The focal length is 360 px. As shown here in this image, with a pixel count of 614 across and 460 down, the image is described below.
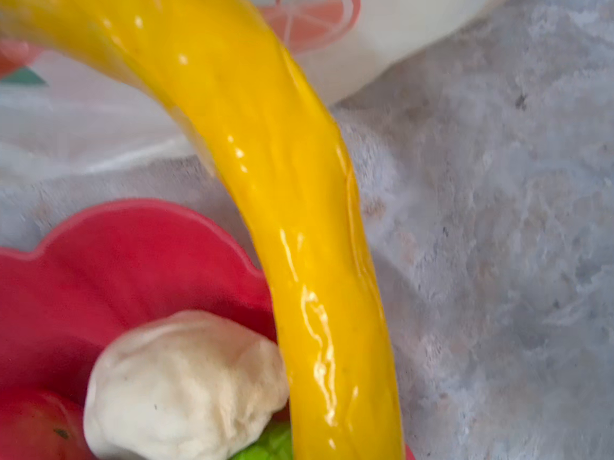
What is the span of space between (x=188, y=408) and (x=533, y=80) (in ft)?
0.857

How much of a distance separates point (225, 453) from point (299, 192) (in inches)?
4.95

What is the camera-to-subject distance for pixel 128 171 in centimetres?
21.7

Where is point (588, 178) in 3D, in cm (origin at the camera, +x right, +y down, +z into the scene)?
(18.7, -3.2, 22.0)

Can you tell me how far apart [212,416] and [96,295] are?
85mm

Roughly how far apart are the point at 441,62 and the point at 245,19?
0.192 meters

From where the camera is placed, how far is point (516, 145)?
0.222 meters

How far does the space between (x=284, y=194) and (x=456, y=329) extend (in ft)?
0.603

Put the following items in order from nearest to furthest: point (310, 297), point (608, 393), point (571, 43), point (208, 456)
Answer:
1. point (310, 297)
2. point (208, 456)
3. point (608, 393)
4. point (571, 43)

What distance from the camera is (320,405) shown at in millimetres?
63

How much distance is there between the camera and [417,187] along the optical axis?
21.8cm

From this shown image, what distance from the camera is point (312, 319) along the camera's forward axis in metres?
0.064

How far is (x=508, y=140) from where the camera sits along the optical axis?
22.2 cm

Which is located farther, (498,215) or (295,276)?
(498,215)

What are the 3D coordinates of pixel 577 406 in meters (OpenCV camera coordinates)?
(0.181, 0.109, 0.202)

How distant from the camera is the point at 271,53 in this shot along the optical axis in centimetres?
7.0

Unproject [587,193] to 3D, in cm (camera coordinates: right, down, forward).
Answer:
(18.6, -2.3, 21.9)

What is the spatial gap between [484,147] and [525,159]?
0.096 feet

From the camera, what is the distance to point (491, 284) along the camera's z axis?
211 millimetres

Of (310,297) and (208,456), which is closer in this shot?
(310,297)

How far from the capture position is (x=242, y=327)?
16.7 centimetres

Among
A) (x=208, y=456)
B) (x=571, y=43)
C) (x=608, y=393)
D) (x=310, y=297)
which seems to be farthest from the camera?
(x=571, y=43)

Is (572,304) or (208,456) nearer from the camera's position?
(208,456)
